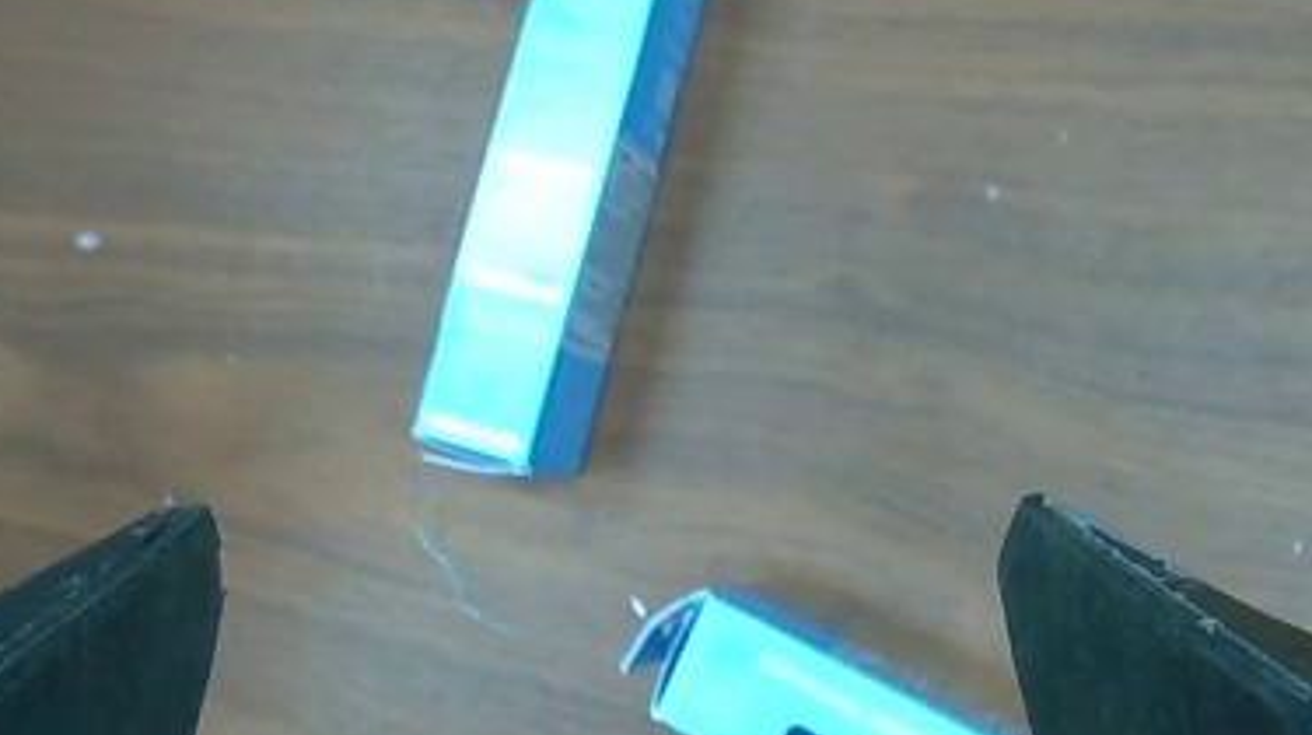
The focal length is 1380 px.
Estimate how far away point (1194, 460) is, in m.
0.321
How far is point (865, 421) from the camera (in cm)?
34.8
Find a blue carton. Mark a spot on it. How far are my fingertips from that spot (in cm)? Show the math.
Where the fingertips would meet: at (605, 530), depth ≈ 14.9 cm
Blue carton: at (565, 194), depth ≈ 34.0 cm
Forward = object depth − fingertip depth = 34.0 − 14.9 = 19.1 cm
Right of the fingertips ≈ -1.2 cm
Down from the fingertips ≈ -6.0 cm
Straight-line distance = √(forward² + right² + down²) = √(19.1² + (-1.2)² + (-6.0)²) = 20.1 cm
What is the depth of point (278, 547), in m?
0.400
